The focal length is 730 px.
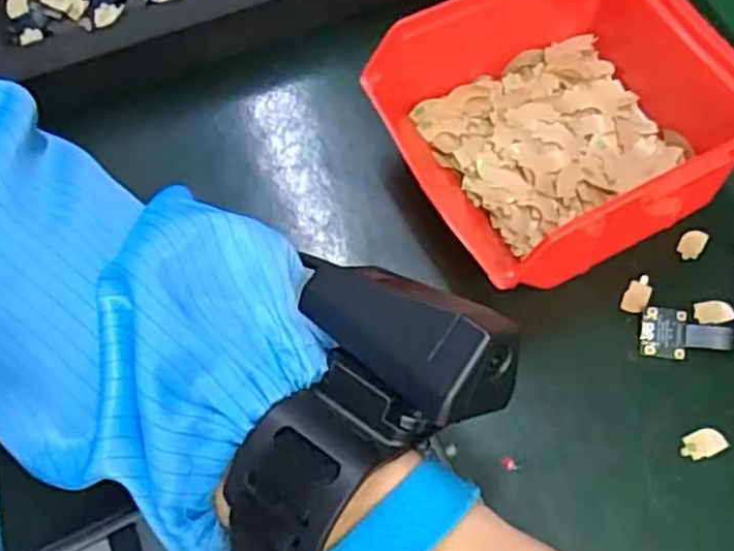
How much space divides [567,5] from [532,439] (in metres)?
0.200

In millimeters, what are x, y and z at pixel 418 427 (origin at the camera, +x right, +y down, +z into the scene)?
(15, 45, 216)

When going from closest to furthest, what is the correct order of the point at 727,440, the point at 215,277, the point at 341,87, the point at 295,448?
the point at 295,448, the point at 215,277, the point at 727,440, the point at 341,87

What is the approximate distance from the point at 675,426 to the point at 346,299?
0.150m

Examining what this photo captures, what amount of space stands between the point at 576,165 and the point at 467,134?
0.173 feet

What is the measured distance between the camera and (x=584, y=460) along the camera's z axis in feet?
0.942

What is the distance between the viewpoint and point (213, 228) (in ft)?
0.787

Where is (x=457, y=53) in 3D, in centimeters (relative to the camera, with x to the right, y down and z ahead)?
(4.1, -10.2, 33.0)

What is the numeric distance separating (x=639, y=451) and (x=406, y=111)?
0.181 meters

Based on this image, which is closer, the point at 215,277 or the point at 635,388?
the point at 215,277

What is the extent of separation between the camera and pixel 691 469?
282 millimetres

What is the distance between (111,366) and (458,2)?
0.198 m

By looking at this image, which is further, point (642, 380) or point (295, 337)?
point (642, 380)

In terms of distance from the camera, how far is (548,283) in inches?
12.43

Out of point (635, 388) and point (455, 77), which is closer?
point (635, 388)

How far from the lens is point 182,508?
8.45 inches

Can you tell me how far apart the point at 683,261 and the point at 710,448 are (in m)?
0.083

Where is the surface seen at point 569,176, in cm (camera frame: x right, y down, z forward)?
(9.3, -4.6, 32.9)

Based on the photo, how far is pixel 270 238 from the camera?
0.819 feet

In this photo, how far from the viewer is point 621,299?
313mm

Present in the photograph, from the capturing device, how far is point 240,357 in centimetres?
22.5

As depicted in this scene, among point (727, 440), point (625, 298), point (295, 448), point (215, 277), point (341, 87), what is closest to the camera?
point (295, 448)

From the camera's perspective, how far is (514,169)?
33.1 cm
